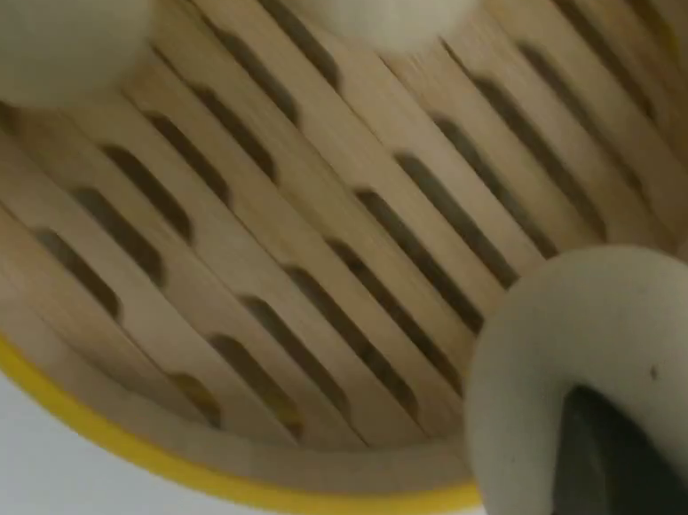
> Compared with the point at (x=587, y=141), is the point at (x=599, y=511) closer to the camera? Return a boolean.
true
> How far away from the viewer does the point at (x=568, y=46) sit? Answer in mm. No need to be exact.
approx. 196 millimeters
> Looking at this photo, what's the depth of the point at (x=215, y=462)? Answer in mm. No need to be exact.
approx. 183 millimeters
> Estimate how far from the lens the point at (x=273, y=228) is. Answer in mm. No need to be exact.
approx. 197 millimeters
